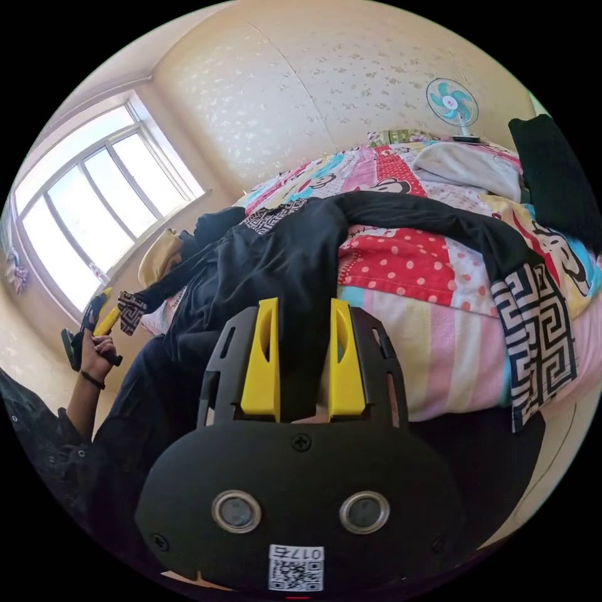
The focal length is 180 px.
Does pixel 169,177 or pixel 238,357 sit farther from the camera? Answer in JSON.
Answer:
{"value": "pixel 169,177"}
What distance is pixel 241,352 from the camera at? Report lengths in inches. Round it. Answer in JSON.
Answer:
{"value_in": 3}
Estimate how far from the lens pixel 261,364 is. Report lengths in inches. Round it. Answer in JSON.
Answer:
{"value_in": 3}
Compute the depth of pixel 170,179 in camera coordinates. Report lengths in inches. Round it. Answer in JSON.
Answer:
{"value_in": 51}
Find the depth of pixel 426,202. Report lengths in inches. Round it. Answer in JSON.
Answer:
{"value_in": 7}
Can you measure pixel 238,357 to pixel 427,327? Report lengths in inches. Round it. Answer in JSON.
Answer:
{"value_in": 5}
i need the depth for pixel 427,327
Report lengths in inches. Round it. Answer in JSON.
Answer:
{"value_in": 5}
